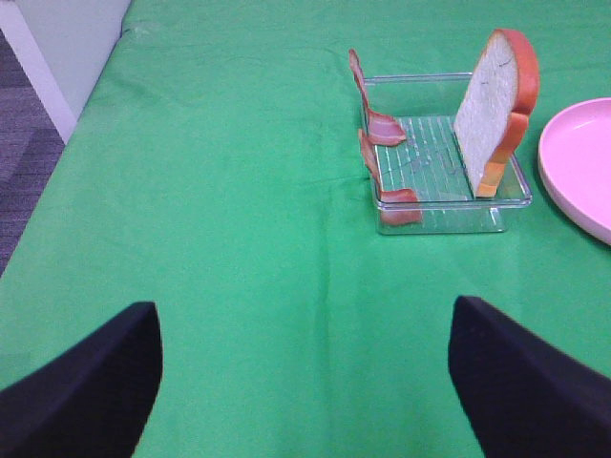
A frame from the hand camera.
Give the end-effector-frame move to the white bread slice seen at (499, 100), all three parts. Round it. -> Right: 18 cm, up: 1 cm and forward: 32 cm
